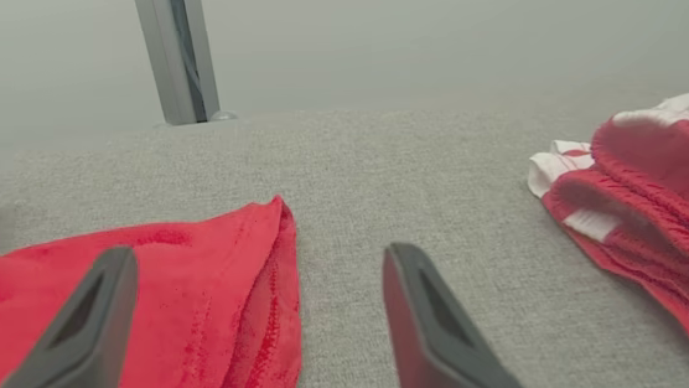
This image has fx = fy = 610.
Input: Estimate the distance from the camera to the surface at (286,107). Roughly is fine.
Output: Approximately 0.73 metres.
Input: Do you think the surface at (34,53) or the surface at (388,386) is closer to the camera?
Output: The surface at (388,386).
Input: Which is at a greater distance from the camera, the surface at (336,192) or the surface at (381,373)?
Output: The surface at (336,192).
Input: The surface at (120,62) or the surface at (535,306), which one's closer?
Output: The surface at (535,306).
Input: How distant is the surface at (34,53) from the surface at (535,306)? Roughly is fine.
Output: Approximately 0.61 metres.
